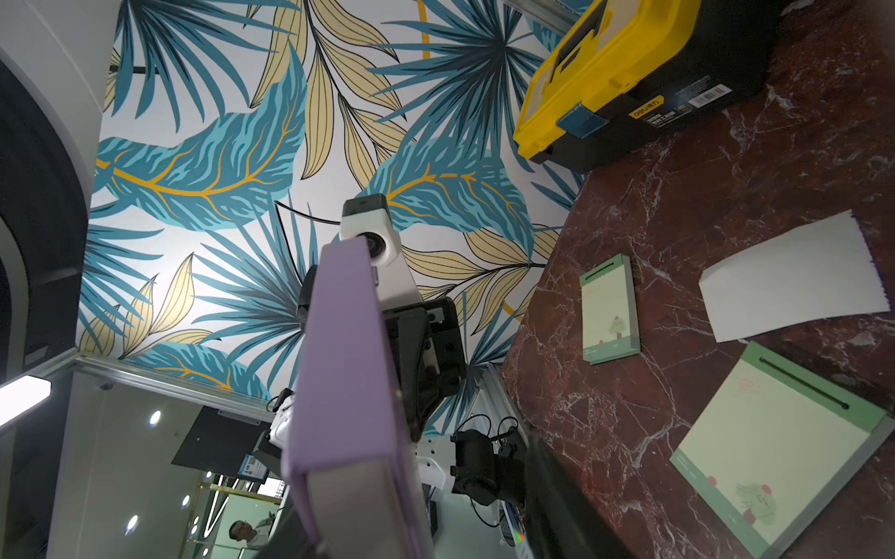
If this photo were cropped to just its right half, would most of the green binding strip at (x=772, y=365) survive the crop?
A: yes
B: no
A
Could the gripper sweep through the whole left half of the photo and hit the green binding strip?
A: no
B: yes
A
